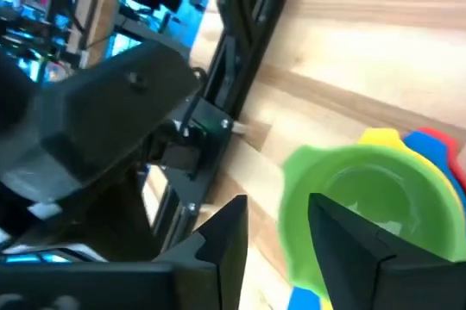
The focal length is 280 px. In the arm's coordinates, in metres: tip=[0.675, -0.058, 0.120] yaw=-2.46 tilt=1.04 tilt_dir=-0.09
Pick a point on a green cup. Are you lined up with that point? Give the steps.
Green cup: at (369, 176)
Going straight down, the gripper lands at: (276, 206)
Error right in the image ≈ 0.015 m
Error up in the image ≈ 0.016 m
Image right, in the arm's axes = (cos(yaw), sin(yaw)) = (cos(-2.46), sin(-2.46)) = (-0.777, -0.630)
Image up, in the arm's axes = (-sin(yaw), cos(yaw)) = (0.630, -0.777)
Move = error right × image right + error up × image up = 0.015 × (-0.777, -0.630) + 0.016 × (0.630, -0.777) = (-0.002, -0.022) m
New position = tip + move = (0.675, -0.058) + (-0.002, -0.022) = (0.673, -0.080) m
Distance to move = √((-0.002)² + (-0.022)²) = 0.022 m
Lined up (within 0.02 m)? 0.022 ≥ 0.02, so no
